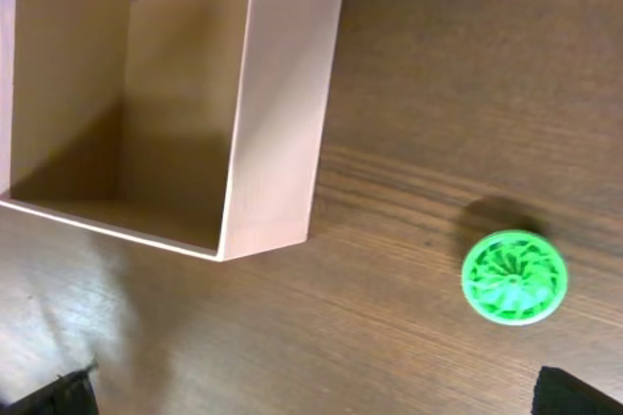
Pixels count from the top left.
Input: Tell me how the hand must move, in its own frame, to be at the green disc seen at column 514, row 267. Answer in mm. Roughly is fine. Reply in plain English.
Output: Go 113 millimeters to the right, 39 millimeters down and 132 millimeters forward.
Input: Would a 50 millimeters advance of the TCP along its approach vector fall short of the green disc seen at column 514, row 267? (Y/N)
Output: Y
